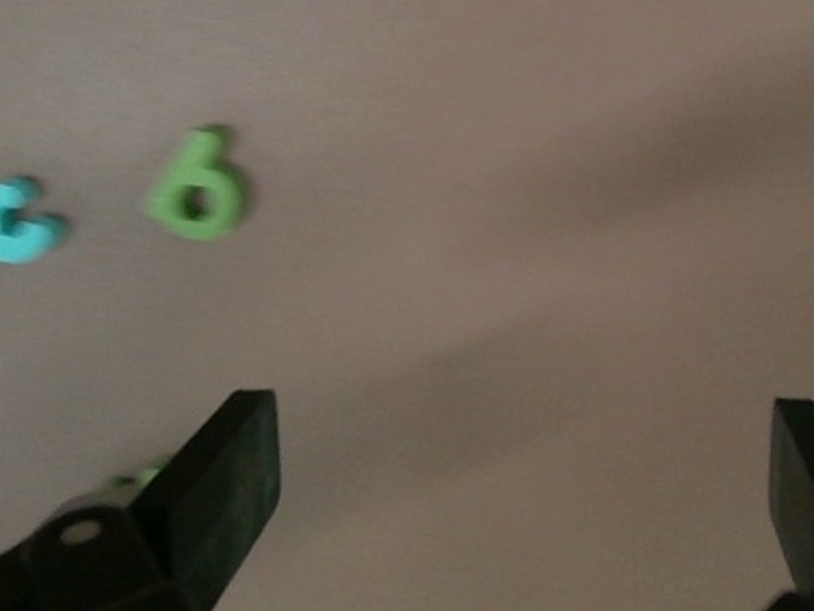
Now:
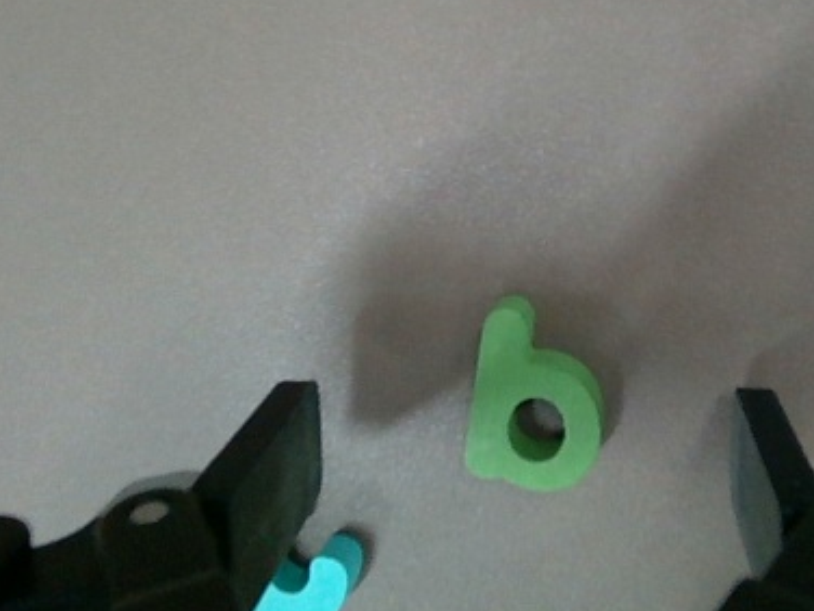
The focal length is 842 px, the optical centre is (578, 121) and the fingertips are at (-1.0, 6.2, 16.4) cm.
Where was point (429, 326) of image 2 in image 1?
[146, 121]
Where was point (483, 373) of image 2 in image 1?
[170, 163]
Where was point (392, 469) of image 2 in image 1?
[94, 191]
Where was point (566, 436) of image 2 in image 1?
[204, 214]
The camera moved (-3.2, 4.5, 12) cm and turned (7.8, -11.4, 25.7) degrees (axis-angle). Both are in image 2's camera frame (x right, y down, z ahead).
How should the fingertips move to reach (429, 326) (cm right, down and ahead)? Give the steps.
In image 1: (146, 121)
Lens distortion: too large to triangulate
Depth by eye ≈ 16.3 cm
Right of the camera = (x - centre x) × depth / focal length = (429 - 578) × 16.3 / 842 = -2.9 cm
Down from the camera = (y - centre y) × depth / focal length = (326 - 121) × 16.3 / 842 = 4.0 cm
Offset = (right, down, depth) - fingertips = (-2.9, 4.0, 16.3) - (-1.0, 6.2, 16.4) = (-1.9, -2.2, -0.1) cm
Would closing now pinch that exact spot? no
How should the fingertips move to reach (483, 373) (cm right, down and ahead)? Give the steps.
In image 1: (170, 163)
Lens distortion: small
With the camera's turn undone = (170, 163) rotated by (-7.8, 11.4, -25.7) degrees = (427, 401)
Disparity in x = 427 - 483 = -56 px
Pixels from centre = 427 - 578 = -151 px
Depth = (focal length × move right - pixels from centre × move ahead) / disparity = (842 × (-3.2) - (-151) × 12) / (-56) = (-2694.4 - (-1812)) / (-56) = -882.4 / (-56) = 15.8 cm
Right of the camera = (x - centre x) × depth / focal length = (483 - 578) × 15.8 / 842 = -1.8 cm
Down from the camera = (y - centre y) × depth / focal length = (373 - 121) × 15.8 / 842 = 4.7 cm
Offset = (right, down, depth) - fingertips = (-1.8, 4.7, 15.8) - (-1.0, 6.2, 16.4) = (-0.8, -1.5, -0.6) cm
Would closing now pinch that exact spot? maybe
